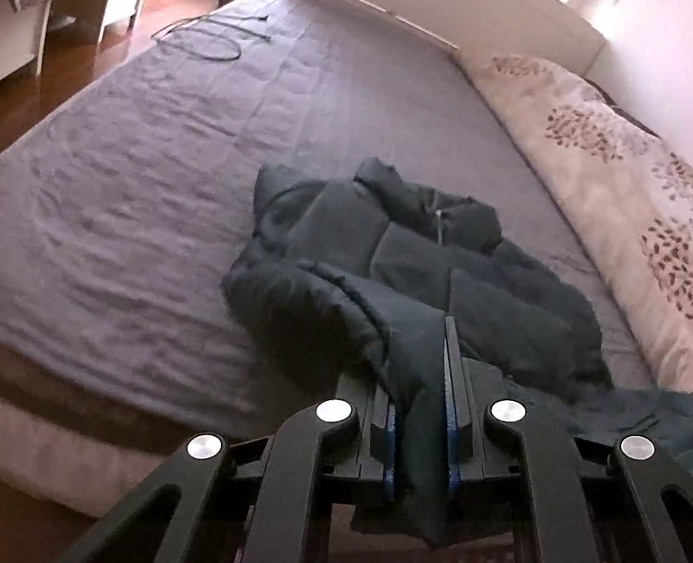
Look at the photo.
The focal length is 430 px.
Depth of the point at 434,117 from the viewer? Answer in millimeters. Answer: 1034
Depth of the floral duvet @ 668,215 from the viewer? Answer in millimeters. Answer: 845
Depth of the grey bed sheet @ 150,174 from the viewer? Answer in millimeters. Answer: 463
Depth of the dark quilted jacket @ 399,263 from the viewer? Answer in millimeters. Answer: 438
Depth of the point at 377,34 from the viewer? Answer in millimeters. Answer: 1513
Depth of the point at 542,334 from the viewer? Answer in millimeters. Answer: 467
